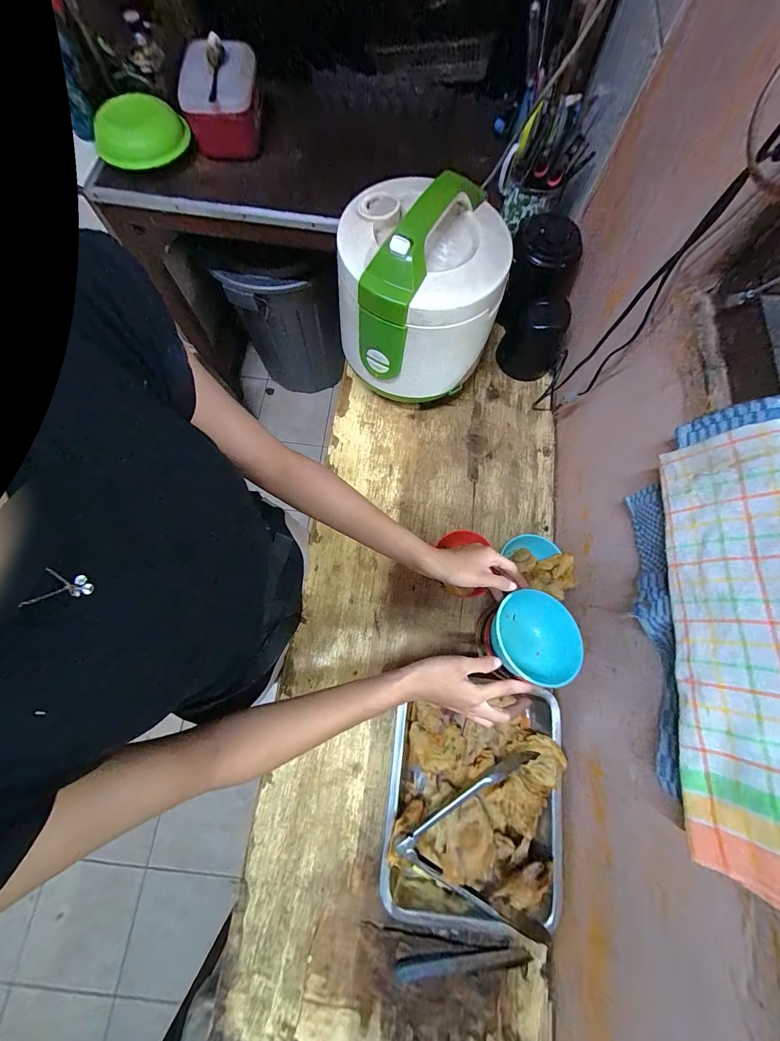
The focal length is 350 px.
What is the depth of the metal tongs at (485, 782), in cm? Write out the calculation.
Opposite edges: (532, 750), (532, 941)
Actual span ≈ 25.1 cm
Apparent span = 941 - 750 = 191 px
Distance = focal length * actual span / apparent span = 350 * 25.1 / 191 = 46.0 cm
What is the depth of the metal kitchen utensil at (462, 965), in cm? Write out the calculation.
Opposite edges: (394, 974), (529, 954)
Actual span ≈ 18.2 cm
Apparent span = sqrt((529 - 394)^2 + (974 - 954)^2) = 136 px
Distance = focal length * actual span / apparent span = 350 * 18.2 / 136 = 46.8 cm
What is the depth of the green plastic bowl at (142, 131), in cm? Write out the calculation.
Opposite edges: (93, 131), (191, 131)
Actual span ≈ 20.8 cm
Apparent span = 191 - 93 = 98 px
Distance = focal length * actual span / apparent span = 350 * 20.8 / 98 = 74.3 cm
